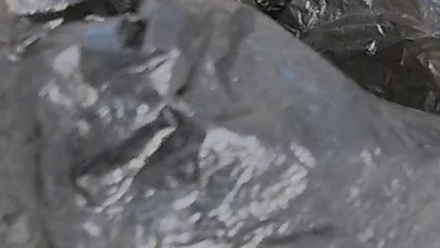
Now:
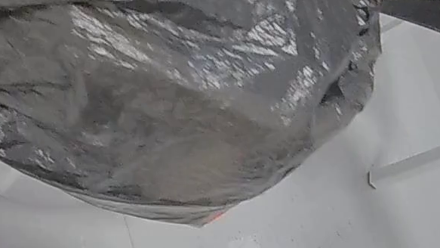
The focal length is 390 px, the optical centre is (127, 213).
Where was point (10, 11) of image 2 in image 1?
moved
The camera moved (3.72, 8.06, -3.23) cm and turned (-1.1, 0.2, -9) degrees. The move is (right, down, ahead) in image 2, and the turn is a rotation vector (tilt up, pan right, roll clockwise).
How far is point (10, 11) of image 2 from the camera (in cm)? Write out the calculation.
Same point in image 1: it moved, so can't triangulate
Estimated depth: about 9.3 cm
